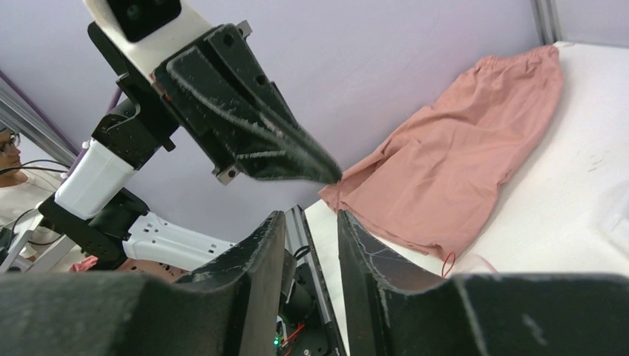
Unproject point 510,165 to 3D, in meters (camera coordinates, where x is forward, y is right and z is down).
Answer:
(0.508, 0.316, -0.023)

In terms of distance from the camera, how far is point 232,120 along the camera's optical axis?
0.656 ft

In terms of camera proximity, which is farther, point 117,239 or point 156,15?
point 117,239

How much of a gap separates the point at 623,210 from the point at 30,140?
98.2cm

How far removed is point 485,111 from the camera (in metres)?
0.657

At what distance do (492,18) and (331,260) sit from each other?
642 millimetres

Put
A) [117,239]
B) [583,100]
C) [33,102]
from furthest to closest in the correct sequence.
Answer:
[33,102] > [583,100] > [117,239]

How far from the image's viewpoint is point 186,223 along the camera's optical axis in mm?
810

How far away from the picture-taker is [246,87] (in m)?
0.205

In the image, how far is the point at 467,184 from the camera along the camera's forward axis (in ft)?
1.793

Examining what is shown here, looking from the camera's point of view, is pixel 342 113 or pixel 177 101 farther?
pixel 342 113

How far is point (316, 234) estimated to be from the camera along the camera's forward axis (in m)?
0.711

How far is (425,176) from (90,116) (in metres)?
0.680

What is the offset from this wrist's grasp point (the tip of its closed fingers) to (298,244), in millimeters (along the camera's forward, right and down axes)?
(570, -31, 130)

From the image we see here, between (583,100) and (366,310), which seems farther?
(583,100)

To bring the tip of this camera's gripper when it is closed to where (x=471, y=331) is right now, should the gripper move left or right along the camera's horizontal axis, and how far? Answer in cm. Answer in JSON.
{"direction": "right", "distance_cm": 1.7}

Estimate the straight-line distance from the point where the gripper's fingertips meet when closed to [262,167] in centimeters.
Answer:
9.5

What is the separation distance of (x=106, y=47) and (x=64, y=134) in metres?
0.508

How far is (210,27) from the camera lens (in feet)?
0.700

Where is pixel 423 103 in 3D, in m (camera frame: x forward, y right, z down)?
(0.777, 0.268, -0.184)

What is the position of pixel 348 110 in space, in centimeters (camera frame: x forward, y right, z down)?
(74.9, 8.2, -16.1)

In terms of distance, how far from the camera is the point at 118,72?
0.284 meters

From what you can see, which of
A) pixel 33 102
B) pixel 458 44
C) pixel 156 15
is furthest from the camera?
pixel 458 44

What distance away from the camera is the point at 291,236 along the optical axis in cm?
75.7

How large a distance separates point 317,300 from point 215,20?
555 millimetres

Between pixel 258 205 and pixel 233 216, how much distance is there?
7.1 cm

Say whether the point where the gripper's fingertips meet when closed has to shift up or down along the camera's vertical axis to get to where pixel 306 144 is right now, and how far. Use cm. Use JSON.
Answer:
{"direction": "up", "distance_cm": 3.8}
